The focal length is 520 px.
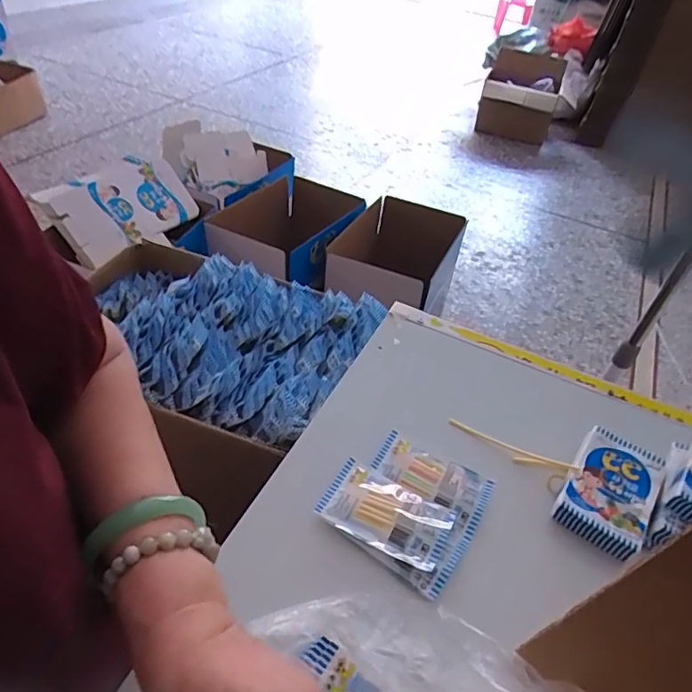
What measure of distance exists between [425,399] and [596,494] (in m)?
0.239

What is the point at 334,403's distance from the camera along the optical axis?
2.303 feet

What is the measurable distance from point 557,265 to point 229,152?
1341 mm

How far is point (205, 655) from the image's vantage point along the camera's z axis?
25.8cm

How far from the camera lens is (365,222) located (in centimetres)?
131.8

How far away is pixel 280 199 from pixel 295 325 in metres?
0.702

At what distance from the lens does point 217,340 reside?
0.700 m

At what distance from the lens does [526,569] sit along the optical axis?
483mm

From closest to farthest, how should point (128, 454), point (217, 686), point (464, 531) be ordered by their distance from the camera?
point (217, 686) → point (128, 454) → point (464, 531)

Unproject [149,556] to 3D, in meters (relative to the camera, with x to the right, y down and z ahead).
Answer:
(-0.110, 0.118, 0.291)

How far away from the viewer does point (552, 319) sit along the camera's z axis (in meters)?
1.770

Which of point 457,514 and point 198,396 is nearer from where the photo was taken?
point 457,514

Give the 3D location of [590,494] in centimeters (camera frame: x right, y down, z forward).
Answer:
(21.3, 13.0, 45.3)

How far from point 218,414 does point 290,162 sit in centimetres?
90.7

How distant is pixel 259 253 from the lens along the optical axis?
1.039 m

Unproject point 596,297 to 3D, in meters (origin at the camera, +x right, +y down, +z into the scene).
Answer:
(0.897, -0.174, 1.861)

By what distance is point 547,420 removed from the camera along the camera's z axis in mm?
601

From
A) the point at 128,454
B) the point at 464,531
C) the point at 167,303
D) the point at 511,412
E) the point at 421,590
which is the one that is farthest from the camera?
the point at 167,303

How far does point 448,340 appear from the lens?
631 mm

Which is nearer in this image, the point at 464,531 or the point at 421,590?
the point at 421,590

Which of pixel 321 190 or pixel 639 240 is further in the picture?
pixel 639 240

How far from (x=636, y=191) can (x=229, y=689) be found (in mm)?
2861

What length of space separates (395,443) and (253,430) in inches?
8.23
